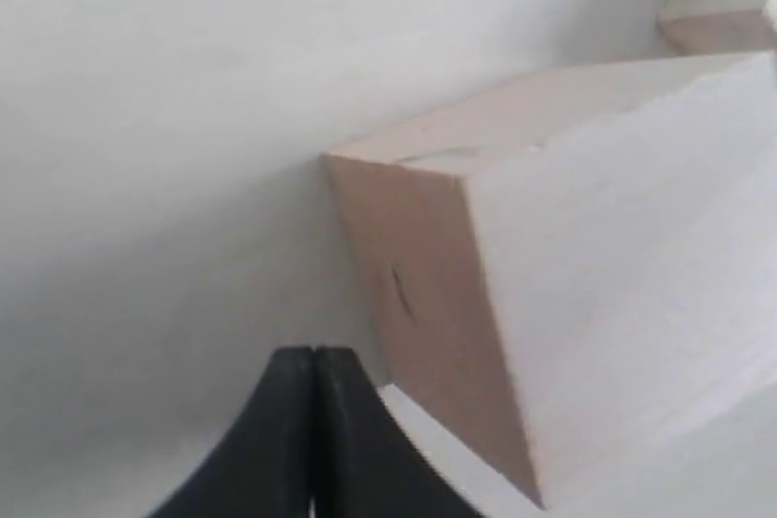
Operator: How far must I translate sideways so my jaws align with the large cube at pixel <564, 233>?
Robot: right 49 millimetres
Operator: need the TCP aimed at the large cube at pixel <564, 233>, camera frame up or down?
Robot: up
